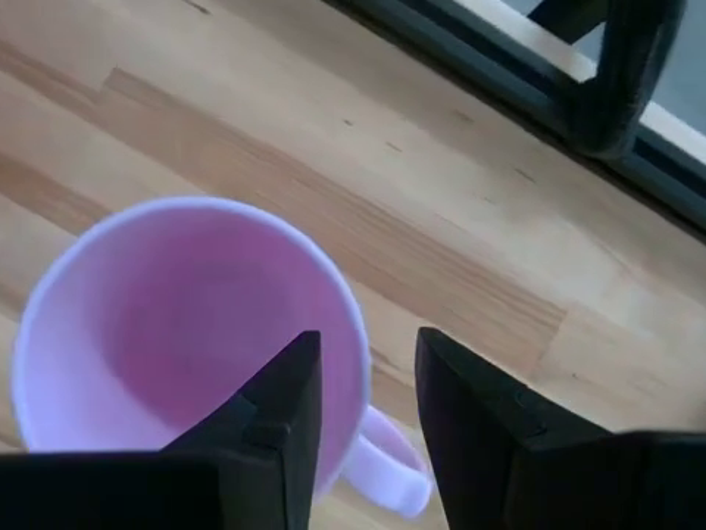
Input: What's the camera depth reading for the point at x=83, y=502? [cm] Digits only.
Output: 3.4
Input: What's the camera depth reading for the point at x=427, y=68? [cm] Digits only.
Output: 21.4
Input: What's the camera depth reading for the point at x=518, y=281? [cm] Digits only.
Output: 22.2
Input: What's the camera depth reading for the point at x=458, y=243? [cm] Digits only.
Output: 21.7
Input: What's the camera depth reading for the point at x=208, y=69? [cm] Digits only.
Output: 20.0
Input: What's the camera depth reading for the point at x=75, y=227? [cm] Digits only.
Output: 19.3
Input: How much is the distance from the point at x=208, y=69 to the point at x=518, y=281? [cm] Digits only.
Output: 16.6
